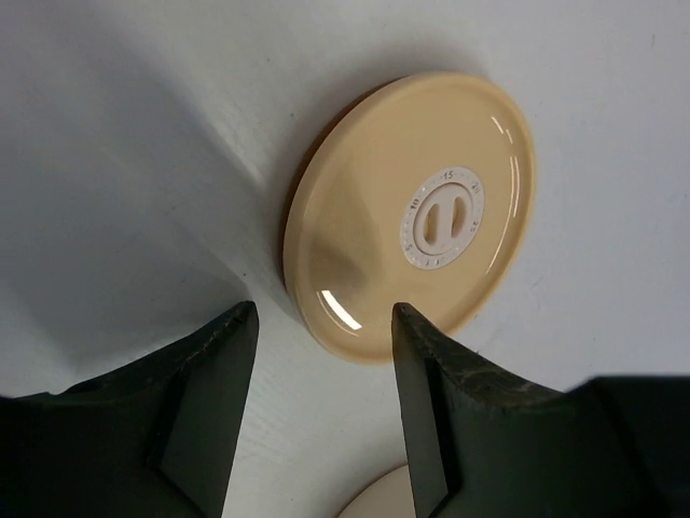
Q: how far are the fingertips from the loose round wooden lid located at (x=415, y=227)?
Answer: about 1.9in
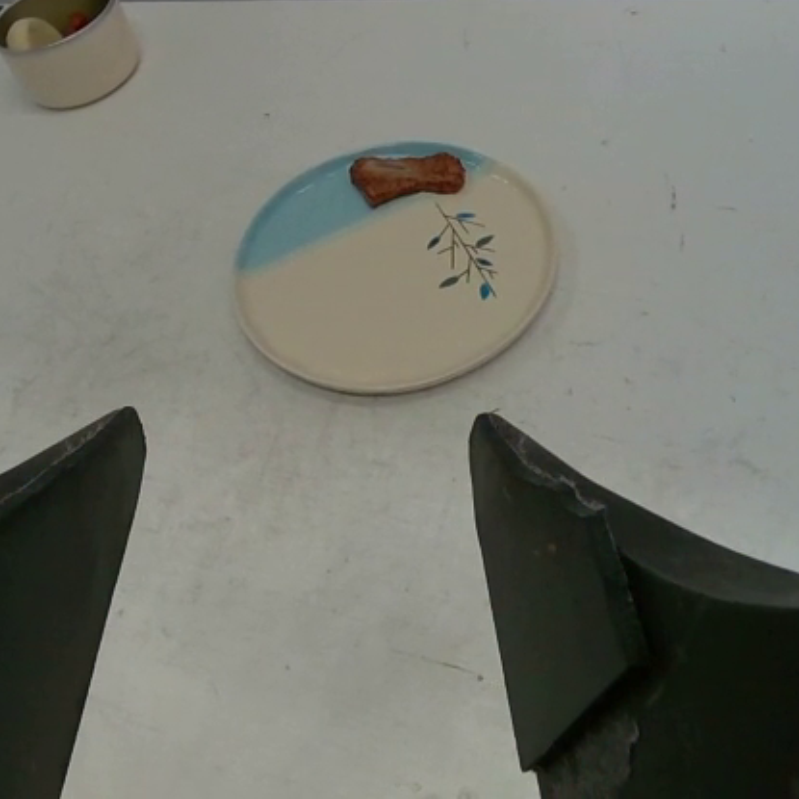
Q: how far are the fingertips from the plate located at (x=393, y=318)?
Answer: about 12.4in
